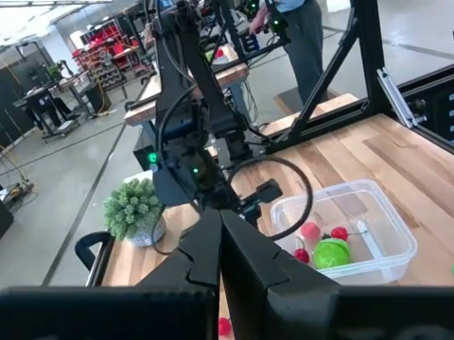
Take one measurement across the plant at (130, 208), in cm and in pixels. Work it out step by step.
Actual size ≈ 10.1 cm
Endpoints: (121, 184), (139, 229)
Size in the image = √((139 - 121)² + (229 - 184)²) = 48 px
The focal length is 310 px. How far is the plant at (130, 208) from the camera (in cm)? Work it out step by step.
Distance from the camera = focal length · actual size / size in the image = 310 · 10.1 / 48 = 65.2 cm
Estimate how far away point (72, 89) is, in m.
4.737
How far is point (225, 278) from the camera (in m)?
0.091
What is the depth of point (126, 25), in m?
4.959
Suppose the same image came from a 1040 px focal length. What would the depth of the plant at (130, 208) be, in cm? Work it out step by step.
Distance from the camera = focal length · actual size / size in the image = 1040 · 10.1 / 48 = 218.8 cm
